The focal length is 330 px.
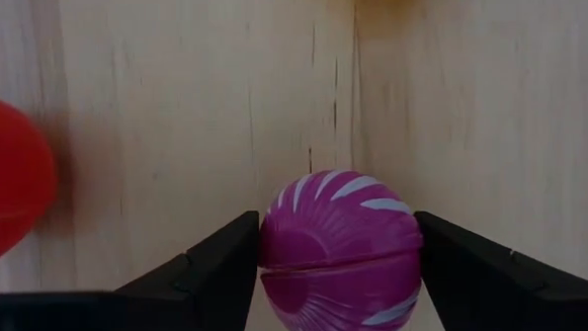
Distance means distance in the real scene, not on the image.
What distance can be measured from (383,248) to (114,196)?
10.2 cm

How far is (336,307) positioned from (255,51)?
3.72 inches

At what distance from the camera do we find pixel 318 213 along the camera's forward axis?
8.7 centimetres

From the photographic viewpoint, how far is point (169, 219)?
12.7 cm

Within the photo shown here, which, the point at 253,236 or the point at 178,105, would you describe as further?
the point at 178,105

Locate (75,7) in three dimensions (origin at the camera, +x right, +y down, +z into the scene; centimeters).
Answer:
(-8.1, -5.9, 12.6)

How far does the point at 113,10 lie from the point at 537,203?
18.2cm

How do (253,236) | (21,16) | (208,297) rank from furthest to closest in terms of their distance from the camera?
(21,16) → (253,236) → (208,297)

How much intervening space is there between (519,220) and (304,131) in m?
0.10

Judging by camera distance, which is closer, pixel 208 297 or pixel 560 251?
pixel 208 297

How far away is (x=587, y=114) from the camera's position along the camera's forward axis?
0.13 m

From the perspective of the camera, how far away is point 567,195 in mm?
128

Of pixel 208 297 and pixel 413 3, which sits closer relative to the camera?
pixel 208 297

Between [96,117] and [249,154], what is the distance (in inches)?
2.32

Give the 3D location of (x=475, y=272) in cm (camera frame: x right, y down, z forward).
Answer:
(4.0, 2.4, 7.0)

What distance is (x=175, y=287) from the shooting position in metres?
0.06

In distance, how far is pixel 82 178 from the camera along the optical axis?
127mm

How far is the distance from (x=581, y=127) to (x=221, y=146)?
0.476ft

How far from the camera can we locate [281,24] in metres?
0.13

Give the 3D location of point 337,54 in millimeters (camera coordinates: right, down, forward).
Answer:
(17, -43, 126)

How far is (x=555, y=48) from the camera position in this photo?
0.13 m

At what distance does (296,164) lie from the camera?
0.417 ft

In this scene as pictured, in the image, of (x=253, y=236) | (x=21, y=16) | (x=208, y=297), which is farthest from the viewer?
(x=21, y=16)
